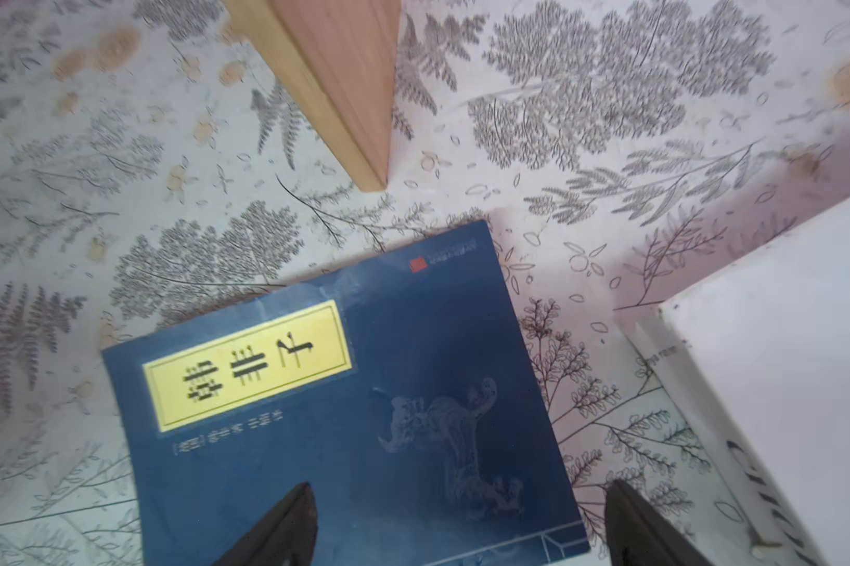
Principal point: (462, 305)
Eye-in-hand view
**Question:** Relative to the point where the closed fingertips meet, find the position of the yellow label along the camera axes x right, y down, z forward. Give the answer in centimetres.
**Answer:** [-7.8, -3.0, 6.5]

